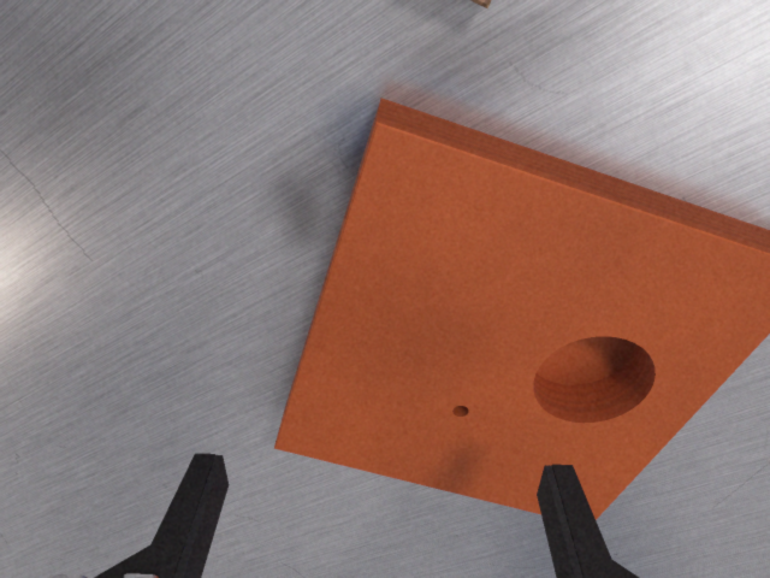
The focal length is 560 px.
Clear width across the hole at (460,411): 0.5 cm
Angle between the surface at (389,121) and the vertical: 1 deg
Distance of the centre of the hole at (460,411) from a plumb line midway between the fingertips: 2.9 cm
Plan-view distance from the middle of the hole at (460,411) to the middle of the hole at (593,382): 4.2 cm
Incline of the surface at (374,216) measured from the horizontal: 0 deg
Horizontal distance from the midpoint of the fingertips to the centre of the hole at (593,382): 6.2 cm
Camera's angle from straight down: 34 deg
